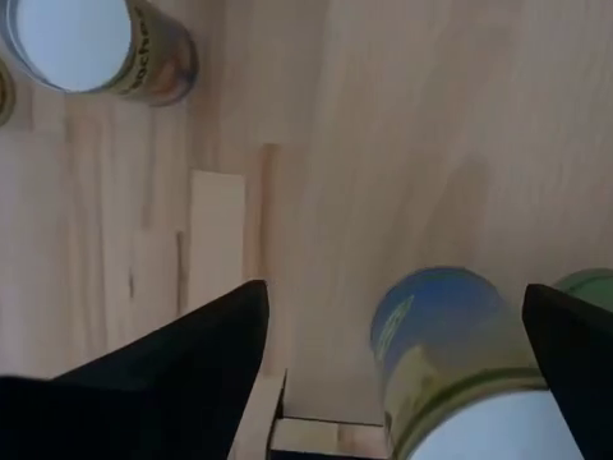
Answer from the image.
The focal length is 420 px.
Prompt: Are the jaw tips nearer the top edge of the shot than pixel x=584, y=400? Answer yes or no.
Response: Yes

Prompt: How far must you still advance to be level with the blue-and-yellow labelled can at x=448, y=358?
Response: 1.2 cm

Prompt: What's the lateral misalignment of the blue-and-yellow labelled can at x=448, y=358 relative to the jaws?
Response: 1.5 cm to the right

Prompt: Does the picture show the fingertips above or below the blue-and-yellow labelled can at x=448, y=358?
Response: Above

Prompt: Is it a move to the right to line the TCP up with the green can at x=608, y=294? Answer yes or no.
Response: Yes

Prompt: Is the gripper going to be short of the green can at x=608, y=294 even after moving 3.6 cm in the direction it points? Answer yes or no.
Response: Yes

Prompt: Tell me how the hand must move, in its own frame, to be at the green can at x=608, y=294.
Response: 9.1 cm to the right; 2.8 cm down; 5.9 cm forward

